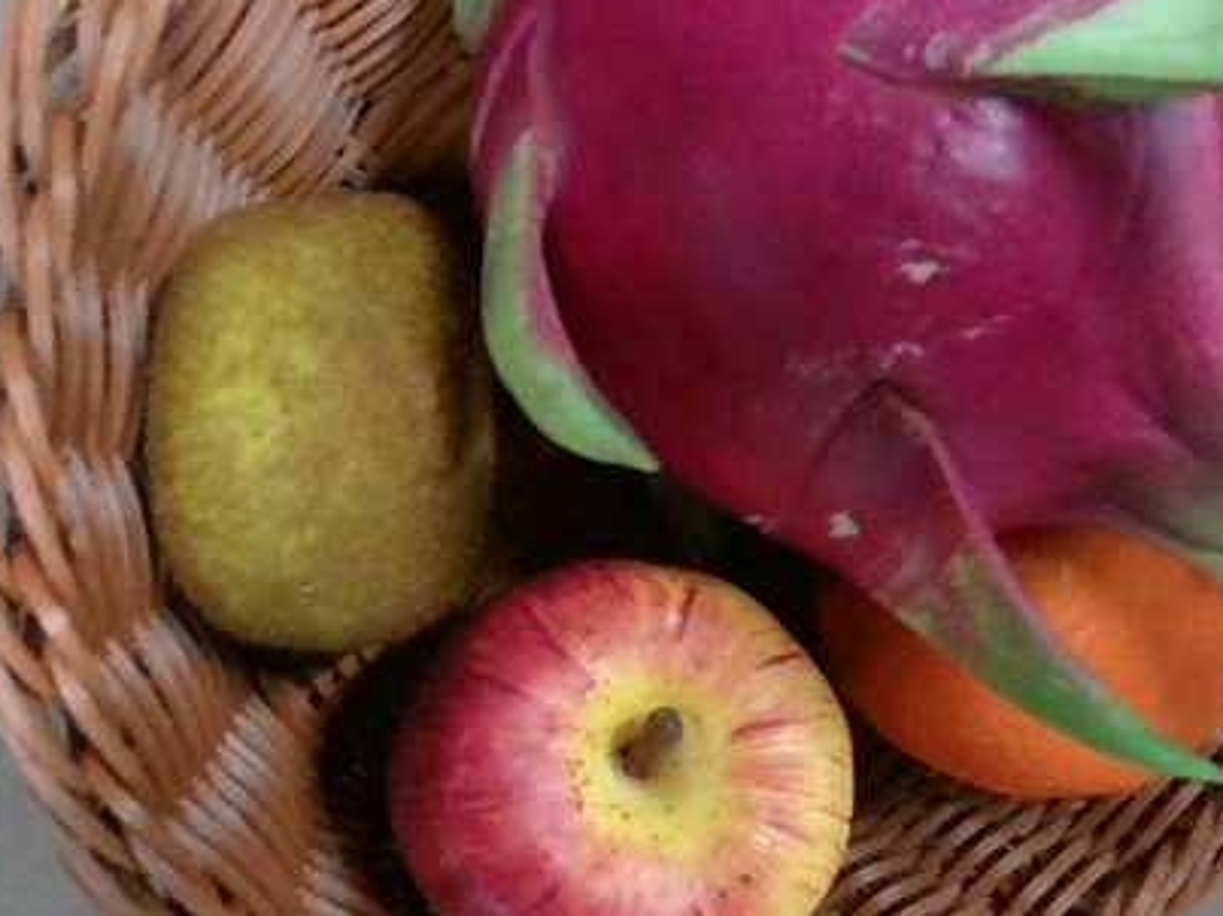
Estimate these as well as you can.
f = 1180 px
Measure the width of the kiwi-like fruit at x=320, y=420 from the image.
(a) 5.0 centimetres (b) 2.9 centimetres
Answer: (a) 5.0 centimetres
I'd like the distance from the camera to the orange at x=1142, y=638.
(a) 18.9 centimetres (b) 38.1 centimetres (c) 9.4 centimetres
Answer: (a) 18.9 centimetres
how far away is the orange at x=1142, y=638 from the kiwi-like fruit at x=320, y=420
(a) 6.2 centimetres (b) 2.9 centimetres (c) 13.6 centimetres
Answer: (c) 13.6 centimetres
